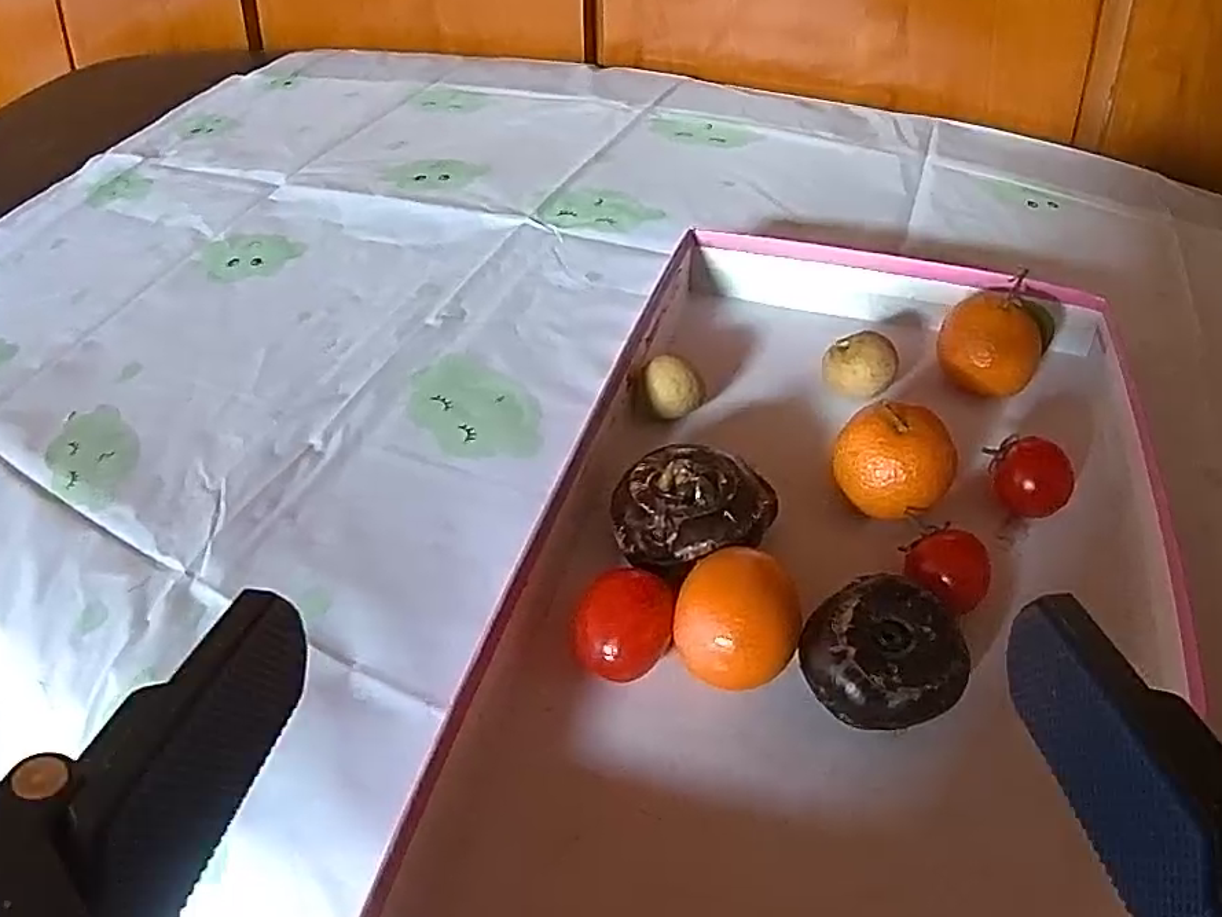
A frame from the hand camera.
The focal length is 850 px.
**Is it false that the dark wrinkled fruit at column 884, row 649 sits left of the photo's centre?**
yes

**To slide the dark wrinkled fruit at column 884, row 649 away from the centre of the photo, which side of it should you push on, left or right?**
left

